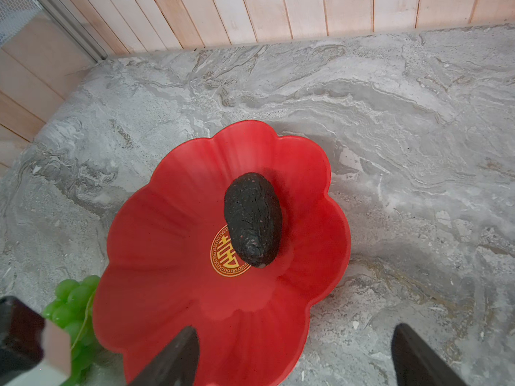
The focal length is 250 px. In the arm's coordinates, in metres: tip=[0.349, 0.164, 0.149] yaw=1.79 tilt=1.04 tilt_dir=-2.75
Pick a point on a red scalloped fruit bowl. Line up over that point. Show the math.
Red scalloped fruit bowl: at (148, 249)
Spot straight below the gripper: (335, 347)
Gap right in the picture: about -0.195 m
Gap up in the picture: about 0.092 m
Picture right, in the arm's axes = (cos(yaw), sin(yaw)) = (cos(1.79), sin(1.79)) = (-0.217, 0.976)
Picture up, in the arm's axes = (-sin(yaw), cos(yaw)) = (-0.976, -0.217)
Move = gap right * picture right + gap up * picture up = -0.195 * (-0.217, 0.976) + 0.092 * (-0.976, -0.217) = (-0.047, -0.210) m
New position = tip + move = (0.349, 0.164) + (-0.047, -0.210) = (0.302, -0.046) m
Length of the move = sqrt((-0.047)^2 + (-0.210)^2) = 0.215 m
Already lined up (within 0.02 m)? 0.215 >= 0.02, so no
